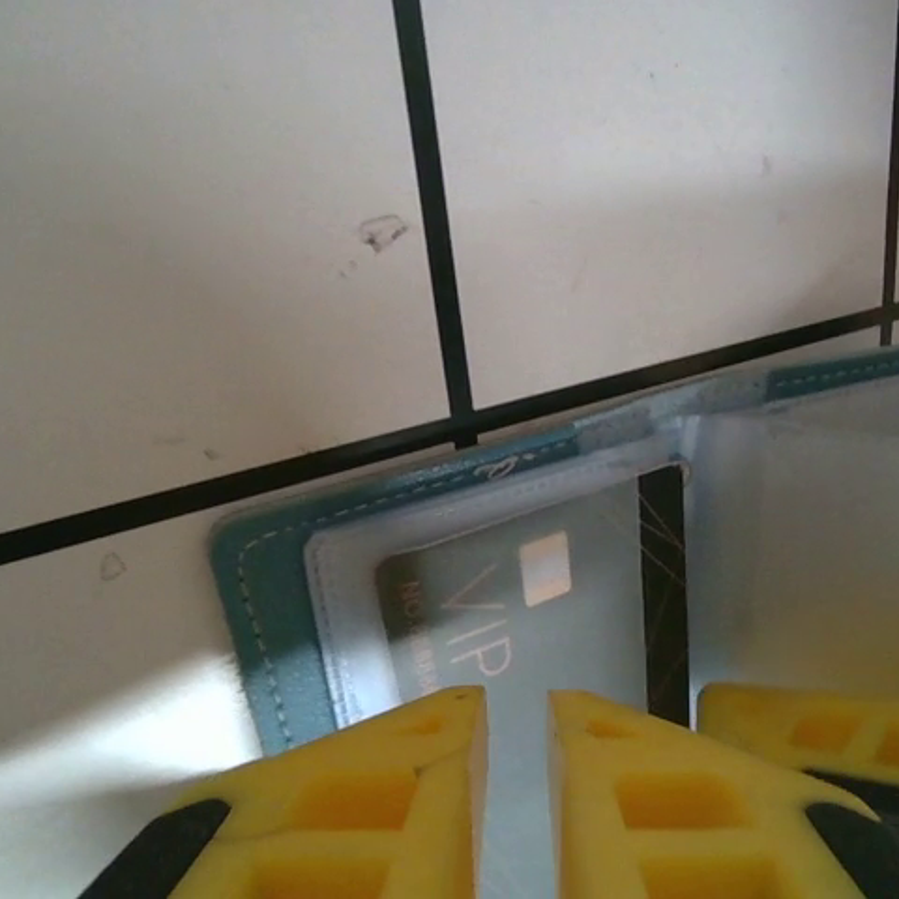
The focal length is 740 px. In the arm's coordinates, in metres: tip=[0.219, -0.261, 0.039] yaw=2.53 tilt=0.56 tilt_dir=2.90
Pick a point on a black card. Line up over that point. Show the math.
Black card: at (491, 609)
Spot straight below the gripper: (430, 634)
Error right in the image ≈ 0.010 m
Error up in the image ≈ 0.001 m
Image right, in the arm's axes = (cos(yaw), sin(yaw)) = (cos(2.53), sin(2.53)) = (-0.819, 0.574)
Image up, in the arm's axes = (-sin(yaw), cos(yaw)) = (-0.574, -0.819)
Move = error right × image right + error up × image up = 0.010 × (-0.819, 0.574) + 0.001 × (-0.574, -0.819) = (-0.009, 0.005) m
Target = tip + move = (0.219, -0.261) + (-0.009, 0.005) = (0.210, -0.256) m
Length of the move = √((-0.009)² + 0.005²) = 0.010 m
Lined up already (within 0.02 m)? 0.010 < 0.02, so yes
